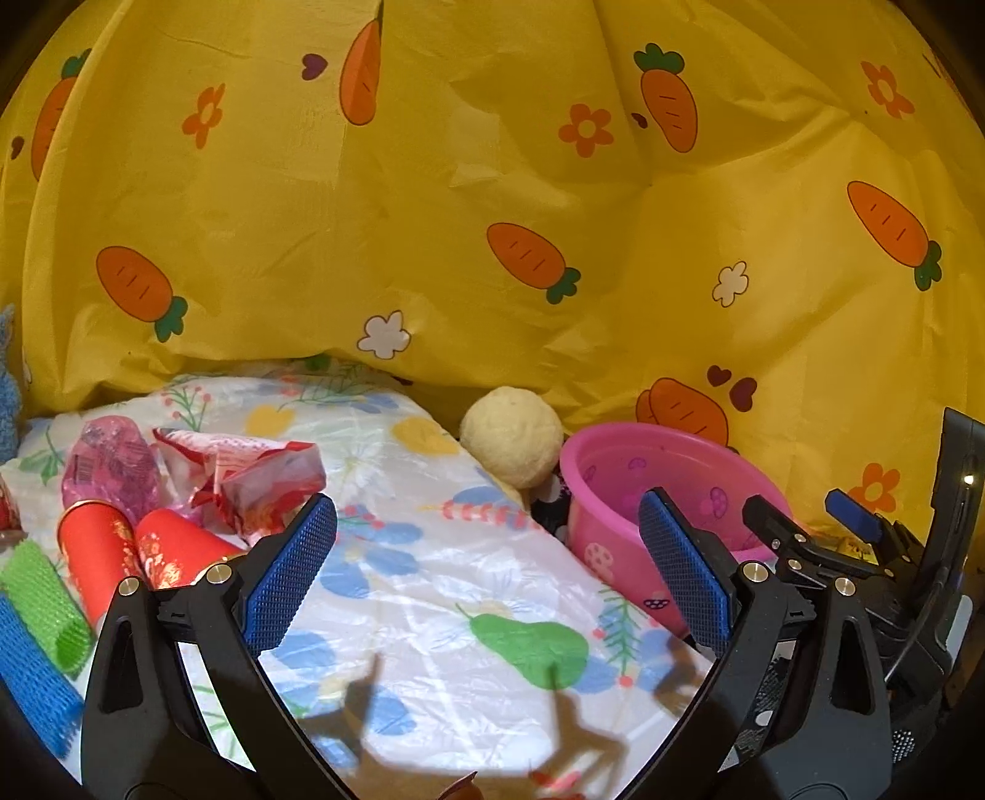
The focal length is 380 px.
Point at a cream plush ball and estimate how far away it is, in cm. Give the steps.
Position in the image: (514, 434)
Edge pixels: (479, 399), (551, 471)
Size in pixels = √((551 − 479)² + (471 − 399)²) = 102 px
Actual size ≈ 13.4 cm
Depth = focal length × actual size ÷ size in pixels = 380 × 13.4 ÷ 102 = 49.9 cm
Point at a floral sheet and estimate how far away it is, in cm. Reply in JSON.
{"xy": [415, 651], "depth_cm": 19.0}
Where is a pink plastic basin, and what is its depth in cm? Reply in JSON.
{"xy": [610, 462], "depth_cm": 40.1}
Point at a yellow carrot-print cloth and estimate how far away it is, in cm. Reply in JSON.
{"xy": [709, 218], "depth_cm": 42.9}
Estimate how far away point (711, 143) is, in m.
0.36
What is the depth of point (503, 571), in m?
0.27
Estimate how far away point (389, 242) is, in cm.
37.8
